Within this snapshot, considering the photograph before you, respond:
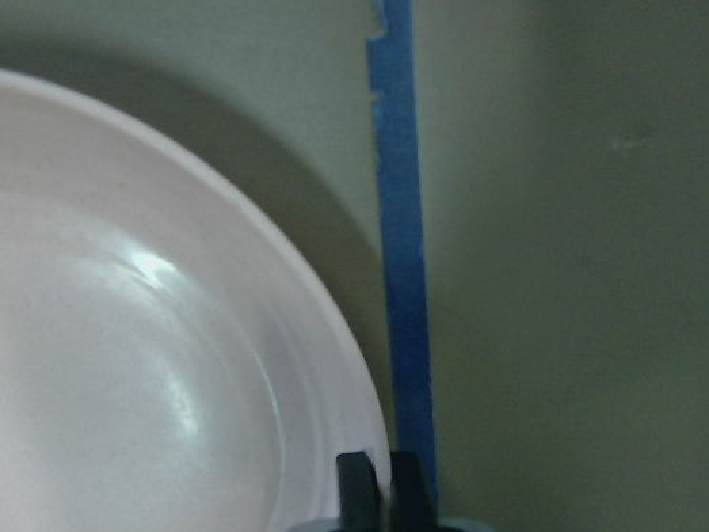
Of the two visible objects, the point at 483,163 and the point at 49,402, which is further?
the point at 49,402

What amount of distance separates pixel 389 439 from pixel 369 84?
91 mm

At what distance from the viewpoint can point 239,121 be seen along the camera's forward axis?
0.14 meters

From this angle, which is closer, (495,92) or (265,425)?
(495,92)

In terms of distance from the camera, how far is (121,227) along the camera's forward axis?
0.485 feet

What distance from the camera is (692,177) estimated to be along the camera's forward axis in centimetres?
14.2

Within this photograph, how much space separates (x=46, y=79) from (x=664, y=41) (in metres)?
0.14

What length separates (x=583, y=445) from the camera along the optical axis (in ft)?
0.55

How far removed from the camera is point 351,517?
0.13 meters

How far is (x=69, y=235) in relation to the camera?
150 millimetres

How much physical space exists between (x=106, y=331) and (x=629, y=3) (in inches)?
5.58

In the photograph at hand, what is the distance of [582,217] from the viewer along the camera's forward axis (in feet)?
0.48

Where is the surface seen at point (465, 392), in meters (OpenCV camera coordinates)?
(0.028, 0.033, 0.163)

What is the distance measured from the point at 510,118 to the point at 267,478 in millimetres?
110

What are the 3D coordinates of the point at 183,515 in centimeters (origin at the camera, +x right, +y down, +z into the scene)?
(-4.7, 6.9, 17.2)

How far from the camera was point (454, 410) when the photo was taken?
0.539 feet

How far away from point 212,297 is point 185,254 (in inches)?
0.51

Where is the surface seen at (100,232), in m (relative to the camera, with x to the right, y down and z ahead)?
(-0.061, -0.008, 0.149)

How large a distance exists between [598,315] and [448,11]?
0.259 ft

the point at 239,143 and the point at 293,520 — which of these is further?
the point at 293,520

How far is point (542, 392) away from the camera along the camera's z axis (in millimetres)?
162
